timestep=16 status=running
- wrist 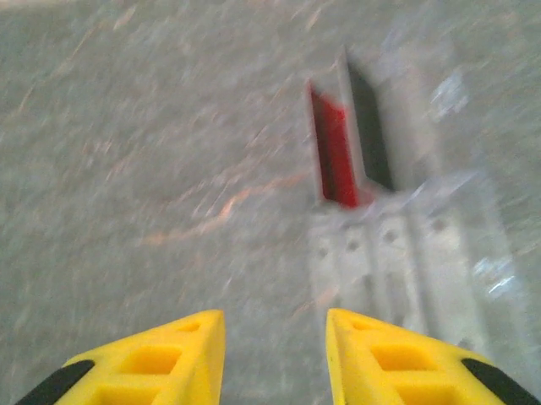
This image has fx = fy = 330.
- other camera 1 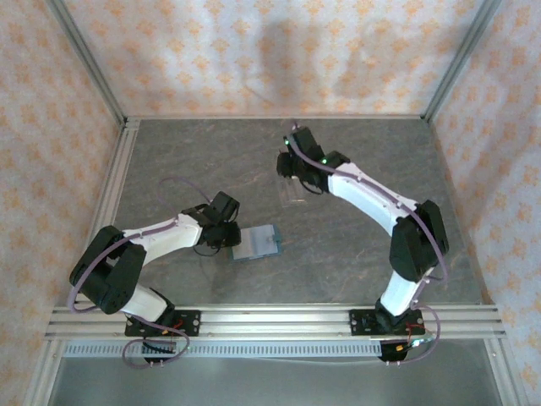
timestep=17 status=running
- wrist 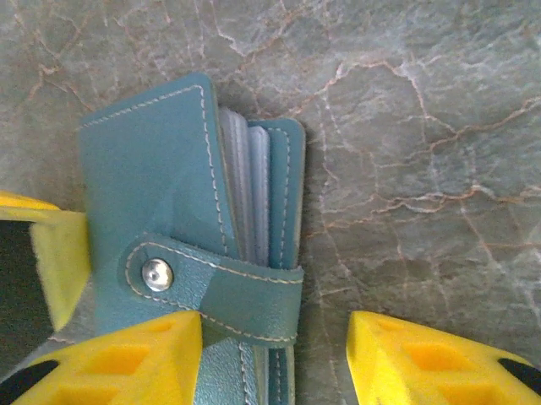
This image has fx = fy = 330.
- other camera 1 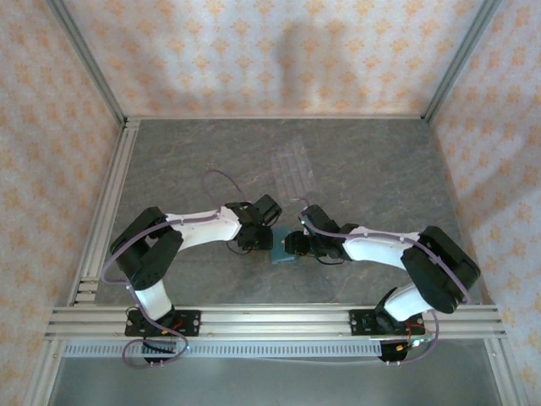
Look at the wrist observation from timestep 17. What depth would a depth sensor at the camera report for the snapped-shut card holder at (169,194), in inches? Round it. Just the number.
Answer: 4
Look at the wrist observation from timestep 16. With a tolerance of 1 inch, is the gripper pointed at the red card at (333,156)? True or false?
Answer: false
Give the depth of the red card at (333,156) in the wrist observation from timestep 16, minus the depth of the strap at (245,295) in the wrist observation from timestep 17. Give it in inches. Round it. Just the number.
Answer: 6
